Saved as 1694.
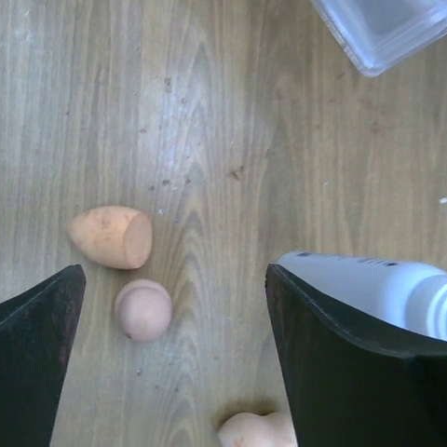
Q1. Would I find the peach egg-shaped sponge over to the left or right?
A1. left

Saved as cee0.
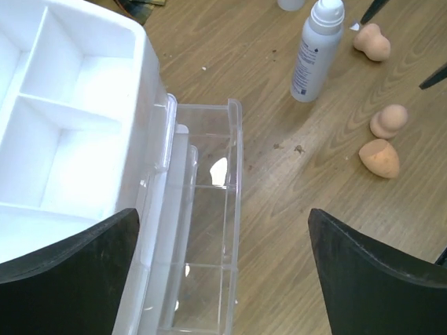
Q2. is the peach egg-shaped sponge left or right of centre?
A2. right

